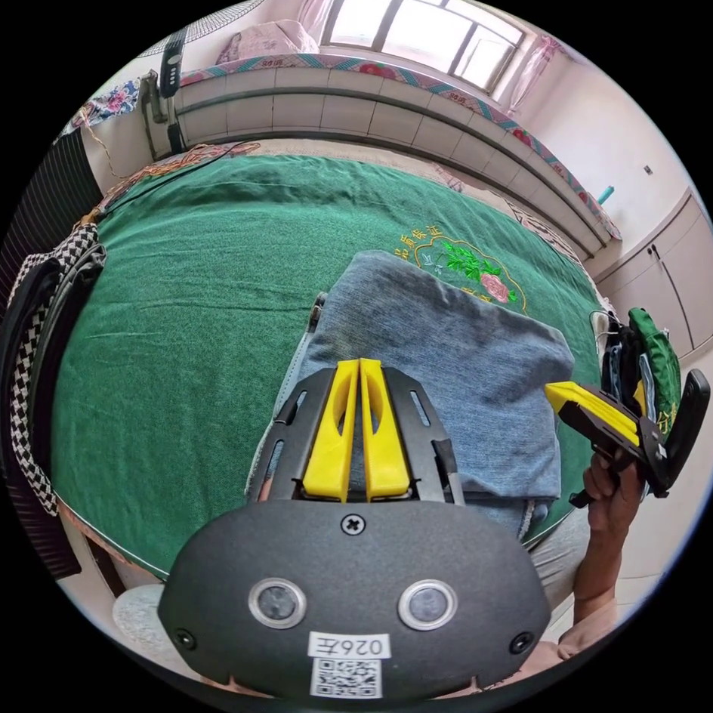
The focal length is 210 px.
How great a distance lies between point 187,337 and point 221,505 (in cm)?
19.2

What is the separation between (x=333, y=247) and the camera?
0.954 ft

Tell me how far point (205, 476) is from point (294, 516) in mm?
199

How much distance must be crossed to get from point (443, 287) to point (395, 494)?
0.244m

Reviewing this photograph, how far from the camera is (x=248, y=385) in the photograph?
0.205 m

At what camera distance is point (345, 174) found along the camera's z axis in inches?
14.45

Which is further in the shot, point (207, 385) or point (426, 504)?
point (207, 385)

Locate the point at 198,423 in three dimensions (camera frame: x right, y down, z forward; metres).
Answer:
(-0.168, 0.070, 0.181)

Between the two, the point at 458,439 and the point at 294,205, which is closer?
the point at 458,439

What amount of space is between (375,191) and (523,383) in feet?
1.458

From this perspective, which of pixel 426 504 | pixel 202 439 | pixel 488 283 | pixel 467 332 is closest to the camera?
pixel 426 504

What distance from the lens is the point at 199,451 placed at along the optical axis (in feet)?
0.561

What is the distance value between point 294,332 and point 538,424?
346mm

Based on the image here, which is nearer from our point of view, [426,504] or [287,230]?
[426,504]

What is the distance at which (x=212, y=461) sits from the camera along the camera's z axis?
171mm

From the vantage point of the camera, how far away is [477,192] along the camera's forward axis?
534 mm

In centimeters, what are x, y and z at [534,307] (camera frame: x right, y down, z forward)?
(38.3, -10.7, 35.4)

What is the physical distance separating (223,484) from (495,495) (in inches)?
11.66

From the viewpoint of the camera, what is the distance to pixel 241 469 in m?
0.175

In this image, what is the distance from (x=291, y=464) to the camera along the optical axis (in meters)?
0.067

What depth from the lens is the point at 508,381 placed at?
23.5 centimetres

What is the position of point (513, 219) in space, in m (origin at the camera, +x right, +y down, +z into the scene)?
(0.502, -0.445, 0.483)

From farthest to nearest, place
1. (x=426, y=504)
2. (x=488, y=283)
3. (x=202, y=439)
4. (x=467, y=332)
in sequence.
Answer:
(x=488, y=283) > (x=467, y=332) > (x=202, y=439) > (x=426, y=504)
